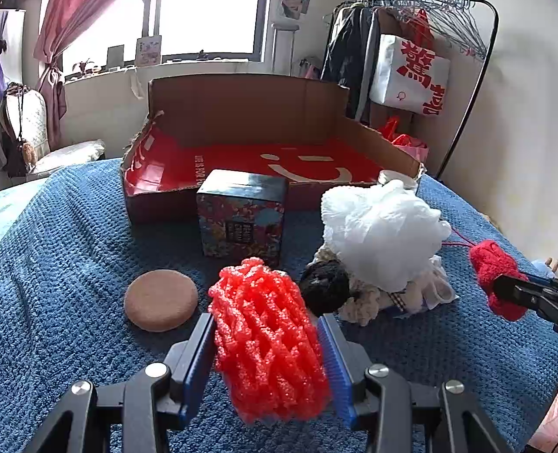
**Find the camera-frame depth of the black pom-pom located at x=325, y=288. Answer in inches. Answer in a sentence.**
The black pom-pom located at x=325, y=288 appears at a camera distance of 5.9 in.

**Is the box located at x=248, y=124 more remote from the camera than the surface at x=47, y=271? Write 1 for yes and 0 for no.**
1

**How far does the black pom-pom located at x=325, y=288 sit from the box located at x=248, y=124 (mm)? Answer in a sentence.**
The direct distance between the box located at x=248, y=124 and the black pom-pom located at x=325, y=288 works out to 413 mm.

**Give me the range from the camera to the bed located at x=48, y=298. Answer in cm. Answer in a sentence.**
Relative to the camera, the bed located at x=48, y=298 sits at a depth of 15.4 cm.

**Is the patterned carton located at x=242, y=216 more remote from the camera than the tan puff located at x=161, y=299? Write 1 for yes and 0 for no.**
1

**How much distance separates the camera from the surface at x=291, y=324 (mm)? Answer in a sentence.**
The range from the camera to the surface at x=291, y=324 is 101 mm.

